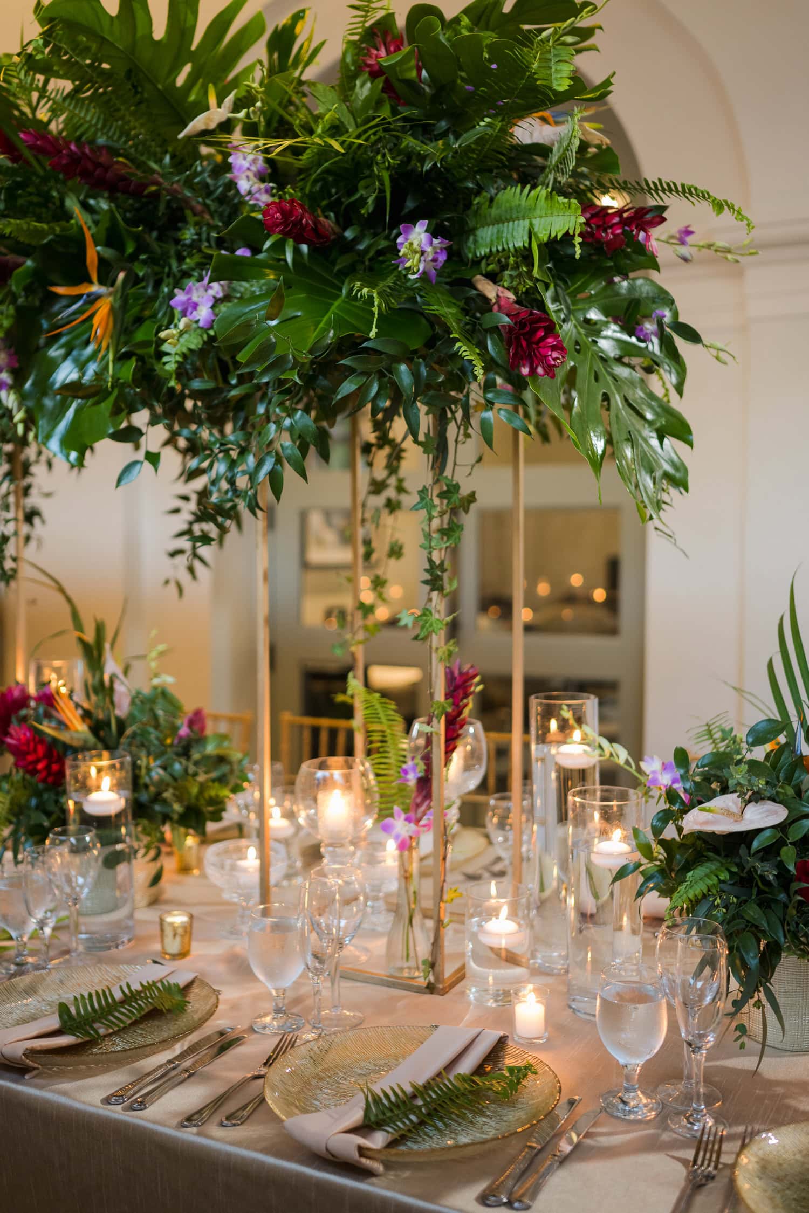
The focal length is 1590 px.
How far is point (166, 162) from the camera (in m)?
2.160
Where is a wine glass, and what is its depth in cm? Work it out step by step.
Pixel: (698, 1017)
Edges: (695, 1136), (700, 934)
Size in the image = √((700 - 695)² + (1136 - 934)²) = 202 px
True size ≈ 21.9 cm
Depth = focal length · true size / size in the image = 1590 · 21.9 / 202 = 172.4 cm
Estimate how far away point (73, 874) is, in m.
2.131
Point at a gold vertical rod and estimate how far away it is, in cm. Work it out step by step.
Pixel: (518, 659)
Edges: (518, 433), (518, 881)
Size in the image = 881 - 433 = 448 px
True size ≈ 61.9 cm
Depth = focal length · true size / size in the image = 1590 · 61.9 / 448 = 219.7 cm
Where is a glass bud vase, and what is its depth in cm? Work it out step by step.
Pixel: (408, 921)
Edges: (405, 977), (412, 838)
Size in the image = √((412 - 405)² + (977 - 838)²) = 139 px
True size ≈ 18.7 cm
Depth = focal length · true size / size in the image = 1590 · 18.7 / 139 = 213.9 cm
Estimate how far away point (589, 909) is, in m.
2.003
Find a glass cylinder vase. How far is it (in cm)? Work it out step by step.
Pixel: (551, 809)
Edges: (546, 972), (563, 690)
Size in the image = √((563 - 546)² + (972 - 690)²) = 283 px
True size ≈ 38.5 cm
Depth = focal length · true size / size in the image = 1590 · 38.5 / 283 = 216.3 cm
